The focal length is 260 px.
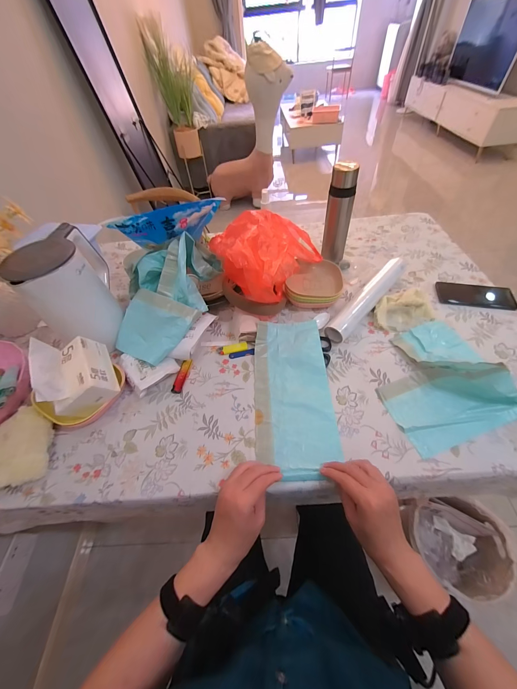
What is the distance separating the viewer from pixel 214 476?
433 mm

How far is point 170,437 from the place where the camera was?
479mm

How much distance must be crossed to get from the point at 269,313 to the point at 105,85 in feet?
4.849

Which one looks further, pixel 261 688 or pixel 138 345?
pixel 138 345

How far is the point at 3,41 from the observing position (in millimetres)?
824

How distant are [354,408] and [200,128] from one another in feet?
8.850

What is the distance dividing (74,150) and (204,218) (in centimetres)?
90.9

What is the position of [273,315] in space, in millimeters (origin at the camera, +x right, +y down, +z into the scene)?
(38, -71, 643)

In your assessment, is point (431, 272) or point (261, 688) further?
point (431, 272)

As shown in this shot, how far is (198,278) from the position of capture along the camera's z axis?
2.033 ft

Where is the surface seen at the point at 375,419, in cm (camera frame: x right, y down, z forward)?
(21.2, 13.5, 47.0)

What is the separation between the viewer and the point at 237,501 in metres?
0.351

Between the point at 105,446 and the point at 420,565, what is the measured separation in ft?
1.706

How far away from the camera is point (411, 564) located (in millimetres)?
329

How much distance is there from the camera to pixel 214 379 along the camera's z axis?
1.790 feet

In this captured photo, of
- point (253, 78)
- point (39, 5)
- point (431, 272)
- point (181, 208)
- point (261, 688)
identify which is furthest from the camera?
point (253, 78)

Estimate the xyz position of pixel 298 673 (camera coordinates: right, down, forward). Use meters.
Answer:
(0.039, 0.327, 0.257)

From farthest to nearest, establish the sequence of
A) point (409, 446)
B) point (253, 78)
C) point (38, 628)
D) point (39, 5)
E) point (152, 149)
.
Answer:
1. point (253, 78)
2. point (152, 149)
3. point (39, 5)
4. point (38, 628)
5. point (409, 446)

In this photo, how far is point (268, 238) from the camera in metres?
0.545

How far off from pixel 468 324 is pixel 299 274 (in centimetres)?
40.4

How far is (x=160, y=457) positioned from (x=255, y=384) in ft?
0.706

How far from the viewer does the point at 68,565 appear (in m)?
0.890

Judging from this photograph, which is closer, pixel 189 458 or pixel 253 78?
pixel 189 458
